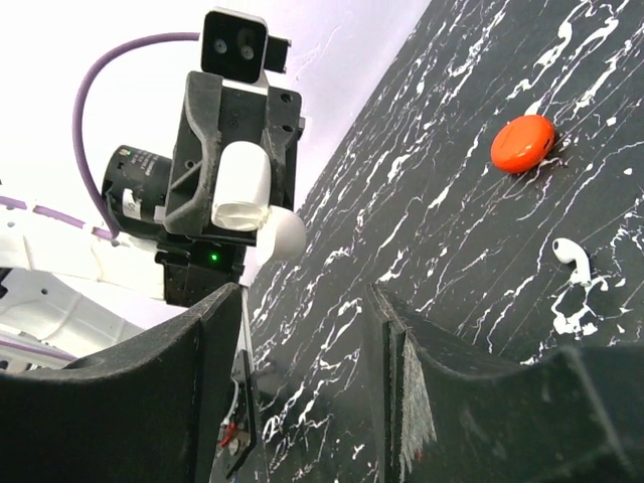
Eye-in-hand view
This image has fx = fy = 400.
Tell me the distance from the viewpoint to point column 549, row 113.
Options: 0.096 metres | 0.322 metres | 0.176 metres
Answer: 0.322 metres
What distance separates point column 468, row 173 from the camera?
Options: 0.376 metres | 0.697 metres
Answer: 0.376 metres
Say the depth of point column 239, row 446.
Options: 0.303 metres | 0.501 metres
Answer: 0.501 metres
Checking: how far is point column 506, row 82 from my camera right now?
Options: 0.393 metres | 0.205 metres
Answer: 0.393 metres
What's the depth to point column 522, row 225?
Options: 0.293 metres | 0.522 metres
Answer: 0.293 metres
For this image, determine the depth of point column 304, row 213.
Options: 0.726 metres | 0.467 metres | 0.300 metres
Answer: 0.726 metres
Is distance camera to point column 429, row 76 smaller than 1 metre?
Options: No | Yes
Answer: Yes
Checking: how far is point column 506, row 82 from point column 549, row 113?
Options: 0.089 metres | 0.182 metres
Answer: 0.089 metres
